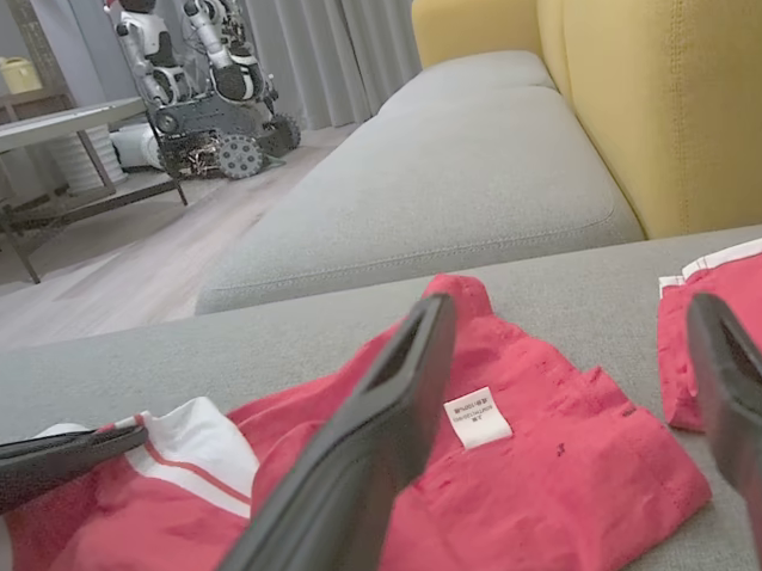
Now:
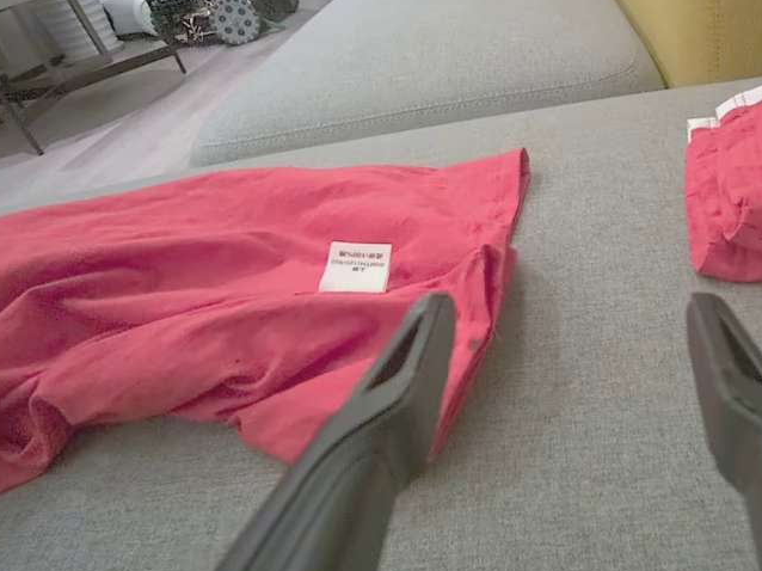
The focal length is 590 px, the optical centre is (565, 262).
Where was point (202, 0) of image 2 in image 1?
[208, 138]
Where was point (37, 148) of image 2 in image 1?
[34, 277]
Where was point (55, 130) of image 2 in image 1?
[54, 259]
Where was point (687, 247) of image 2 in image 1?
[659, 400]
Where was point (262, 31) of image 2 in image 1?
[263, 166]
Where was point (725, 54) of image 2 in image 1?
[693, 207]
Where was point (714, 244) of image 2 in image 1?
[682, 399]
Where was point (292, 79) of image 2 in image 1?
[299, 226]
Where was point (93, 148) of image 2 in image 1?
[90, 278]
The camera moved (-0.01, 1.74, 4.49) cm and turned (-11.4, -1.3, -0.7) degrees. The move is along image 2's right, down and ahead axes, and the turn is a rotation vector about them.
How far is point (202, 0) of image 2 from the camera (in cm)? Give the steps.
Match in image 1: (208, 138)
Lens distortion: small
Corrected for the turn = (208, 138) rotated by (11.4, 1.3, 0.7) degrees = (206, 6)
Parallax in y = 6 - 0 = 6 px, too small to triangulate
Depth by eye ≈ 265.7 cm
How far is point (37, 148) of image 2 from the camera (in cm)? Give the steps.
Match in image 1: (34, 277)
Lens distortion: too large to triangulate
Depth by eye ≈ 176.7 cm
